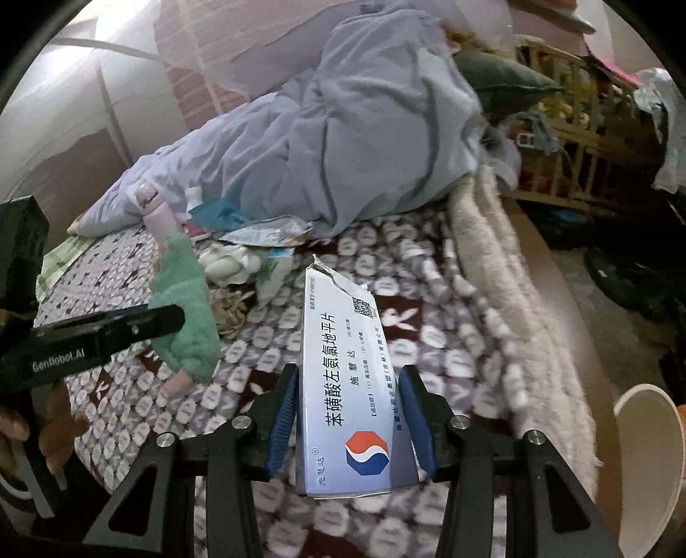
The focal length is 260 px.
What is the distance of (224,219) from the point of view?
0.334 m

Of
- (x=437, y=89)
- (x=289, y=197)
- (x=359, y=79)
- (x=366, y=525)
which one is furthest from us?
(x=289, y=197)

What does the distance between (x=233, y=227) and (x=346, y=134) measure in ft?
0.695

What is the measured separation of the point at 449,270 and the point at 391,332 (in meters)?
0.081

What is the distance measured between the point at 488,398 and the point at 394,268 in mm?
168

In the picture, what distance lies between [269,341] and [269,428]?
19.4 centimetres

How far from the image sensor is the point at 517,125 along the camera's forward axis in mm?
564

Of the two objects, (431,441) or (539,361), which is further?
(539,361)

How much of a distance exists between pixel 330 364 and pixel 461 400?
11.6 cm

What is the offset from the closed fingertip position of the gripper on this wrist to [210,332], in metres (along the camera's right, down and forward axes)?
(-0.100, -0.015, 0.046)

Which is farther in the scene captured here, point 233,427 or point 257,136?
point 257,136

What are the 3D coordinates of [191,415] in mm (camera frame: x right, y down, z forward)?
(-149, 108, 209)

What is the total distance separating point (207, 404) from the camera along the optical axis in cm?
21.5

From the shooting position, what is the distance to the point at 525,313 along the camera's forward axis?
162 mm

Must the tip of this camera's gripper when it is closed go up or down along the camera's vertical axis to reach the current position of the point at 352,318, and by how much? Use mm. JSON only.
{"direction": "up", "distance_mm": 29}

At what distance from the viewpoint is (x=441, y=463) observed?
2.39 inches

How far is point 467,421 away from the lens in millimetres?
71

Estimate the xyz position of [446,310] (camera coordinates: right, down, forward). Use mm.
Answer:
(92, 7, 227)

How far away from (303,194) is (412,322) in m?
0.214

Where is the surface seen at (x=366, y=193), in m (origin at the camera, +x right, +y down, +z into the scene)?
(0.024, -0.123, 0.277)

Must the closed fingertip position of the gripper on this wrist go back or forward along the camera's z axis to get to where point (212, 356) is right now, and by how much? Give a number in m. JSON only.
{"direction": "forward", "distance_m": 0.045}

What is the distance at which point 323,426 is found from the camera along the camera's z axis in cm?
8.5

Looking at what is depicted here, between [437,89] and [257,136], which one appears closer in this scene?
[437,89]

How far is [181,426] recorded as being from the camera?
7.86 inches

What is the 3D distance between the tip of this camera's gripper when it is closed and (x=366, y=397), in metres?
0.029

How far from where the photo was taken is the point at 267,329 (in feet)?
0.898

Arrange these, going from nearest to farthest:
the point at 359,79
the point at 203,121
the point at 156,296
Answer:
1. the point at 156,296
2. the point at 359,79
3. the point at 203,121
